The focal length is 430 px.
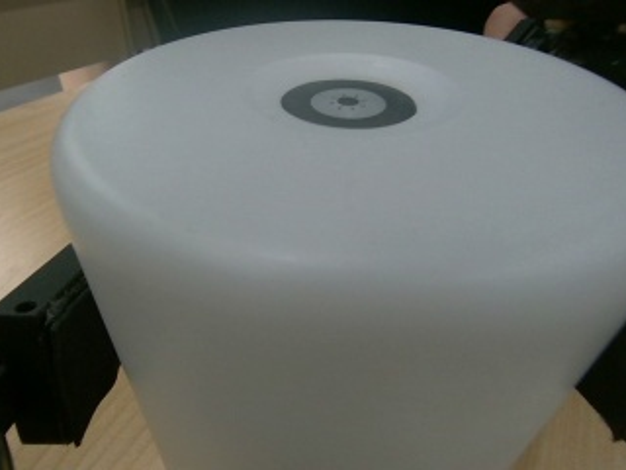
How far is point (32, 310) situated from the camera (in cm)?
6.5

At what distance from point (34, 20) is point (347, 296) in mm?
1728

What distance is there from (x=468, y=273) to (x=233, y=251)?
22 mm

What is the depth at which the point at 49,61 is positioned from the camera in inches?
55.88

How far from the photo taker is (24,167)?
32.7 cm

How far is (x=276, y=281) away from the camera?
0.129ft

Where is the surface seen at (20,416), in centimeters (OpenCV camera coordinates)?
(-5.0, 3.1, 6.8)

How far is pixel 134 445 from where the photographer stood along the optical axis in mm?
163

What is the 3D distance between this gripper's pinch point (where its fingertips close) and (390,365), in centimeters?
7.1

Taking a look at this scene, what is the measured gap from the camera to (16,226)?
0.876ft

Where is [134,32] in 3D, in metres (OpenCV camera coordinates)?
(-0.666, -0.754, 1.527)

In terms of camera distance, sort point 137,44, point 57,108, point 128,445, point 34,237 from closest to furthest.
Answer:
point 128,445 → point 34,237 → point 57,108 → point 137,44

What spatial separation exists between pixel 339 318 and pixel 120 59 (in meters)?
1.874

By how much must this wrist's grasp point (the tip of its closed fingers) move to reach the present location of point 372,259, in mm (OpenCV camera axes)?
(4, 0, -72)

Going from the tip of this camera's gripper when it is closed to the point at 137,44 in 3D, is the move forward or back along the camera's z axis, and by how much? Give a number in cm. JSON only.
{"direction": "forward", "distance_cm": 144.3}

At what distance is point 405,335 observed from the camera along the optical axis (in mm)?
41

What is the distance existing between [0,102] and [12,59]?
16.2 centimetres

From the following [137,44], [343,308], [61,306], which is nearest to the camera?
[343,308]

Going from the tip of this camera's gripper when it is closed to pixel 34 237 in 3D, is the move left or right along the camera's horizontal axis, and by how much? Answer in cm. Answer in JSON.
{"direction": "left", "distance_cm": 18.0}

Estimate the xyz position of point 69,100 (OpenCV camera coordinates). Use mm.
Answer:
(-264, -145, 440)

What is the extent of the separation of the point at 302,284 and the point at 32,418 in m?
0.061

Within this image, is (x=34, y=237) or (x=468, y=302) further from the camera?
(x=34, y=237)

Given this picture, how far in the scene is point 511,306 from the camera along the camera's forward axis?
0.041 meters

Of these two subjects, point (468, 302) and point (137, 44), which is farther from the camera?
point (137, 44)

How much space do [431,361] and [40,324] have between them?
0.189 feet

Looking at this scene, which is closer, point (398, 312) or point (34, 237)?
point (398, 312)

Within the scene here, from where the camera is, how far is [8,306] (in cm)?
6.4
